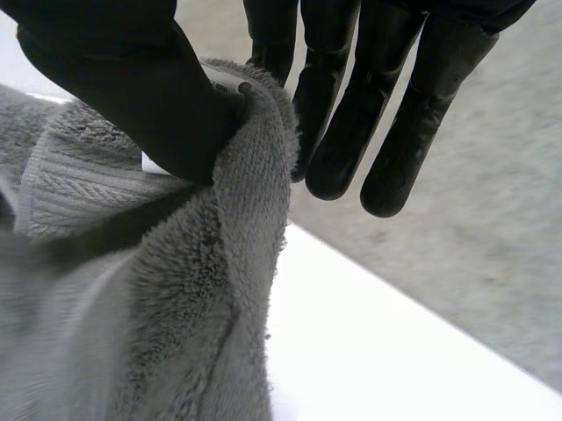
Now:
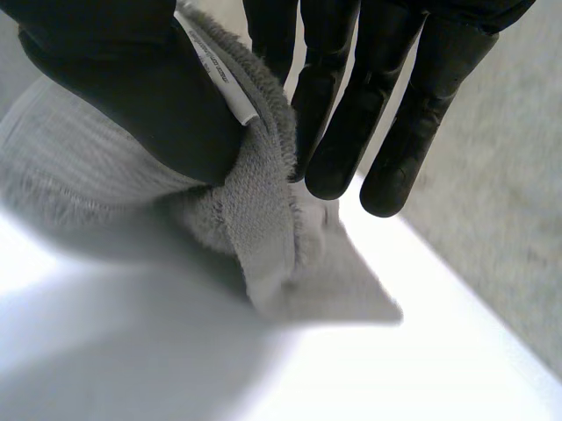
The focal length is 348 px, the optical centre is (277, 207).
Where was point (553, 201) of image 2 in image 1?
[490, 230]
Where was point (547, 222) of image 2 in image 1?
[491, 249]
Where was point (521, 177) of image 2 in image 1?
[459, 215]
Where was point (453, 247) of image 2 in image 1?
[422, 288]
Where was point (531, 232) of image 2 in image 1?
[482, 261]
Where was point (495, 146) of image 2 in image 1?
[430, 193]
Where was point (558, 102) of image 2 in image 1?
[468, 148]
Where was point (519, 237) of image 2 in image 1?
[473, 267]
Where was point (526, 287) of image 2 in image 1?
[492, 308]
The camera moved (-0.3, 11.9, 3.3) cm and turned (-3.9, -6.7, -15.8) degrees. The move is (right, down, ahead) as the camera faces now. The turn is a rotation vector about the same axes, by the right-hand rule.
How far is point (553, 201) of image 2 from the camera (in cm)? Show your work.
Same point in image 1: (490, 230)
Lens distortion: small
Corrected for the turn = (490, 230) rotated by (3.9, 6.7, 15.8) degrees = (535, 275)
Disparity in y = 275 - 201 = 74 px
Pixels from centre = 275 - 207 = 68 px
Depth = (focal length * move down - pixels from centre * move ahead) / disparity = (348 * 11.9 - 68 * 3.3) / 74 = (4141.2 - 224.4) / 74 = 3916.8 / 74 = 52.9 cm
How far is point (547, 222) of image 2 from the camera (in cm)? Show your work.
Same point in image 1: (491, 249)
Lens distortion: small
Corrected for the turn = (491, 249) rotated by (3.9, 6.7, 15.8) degrees = (530, 294)
Disparity in y = 294 - 222 = 72 px
Pixels from centre = 294 - 207 = 87 px
Depth = (focal length * move down - pixels from centre * move ahead) / disparity = (348 * 11.9 - 87 * 3.3) / 72 = (4141.2 - 287.1) / 72 = 3854.1 / 72 = 53.5 cm
